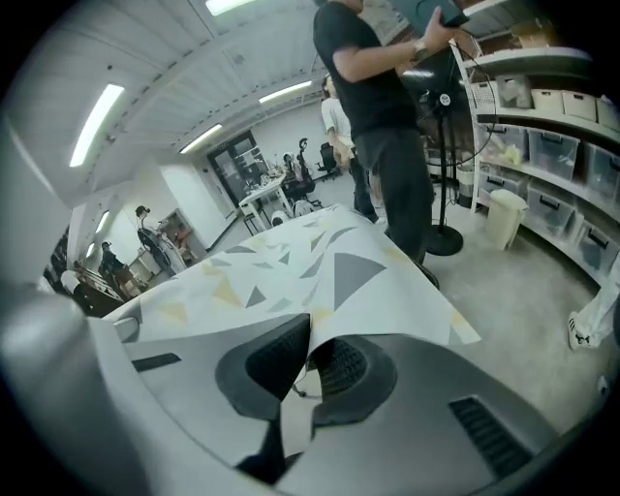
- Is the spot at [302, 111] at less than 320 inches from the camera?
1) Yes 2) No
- 1
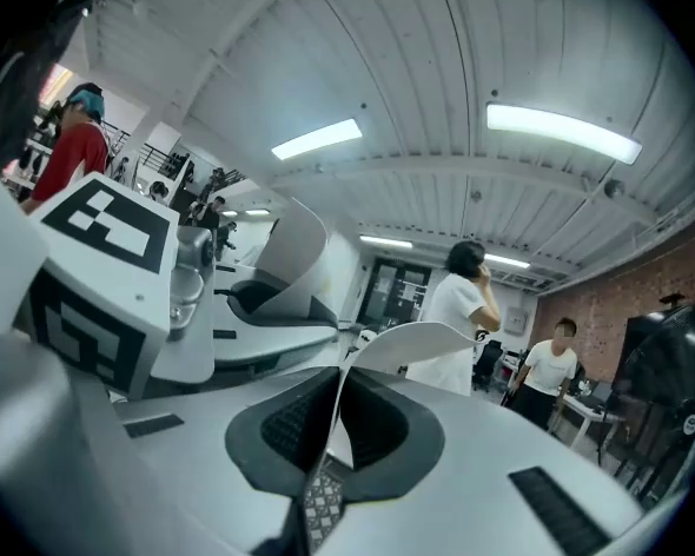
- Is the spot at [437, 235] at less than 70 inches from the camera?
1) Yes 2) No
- 2
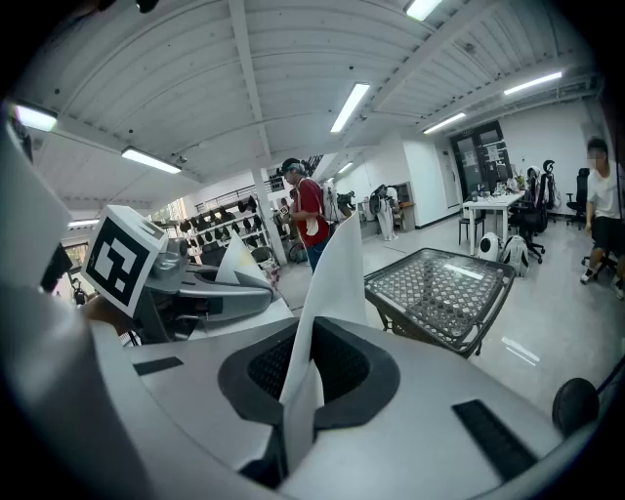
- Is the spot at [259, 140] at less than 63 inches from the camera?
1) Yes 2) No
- 2
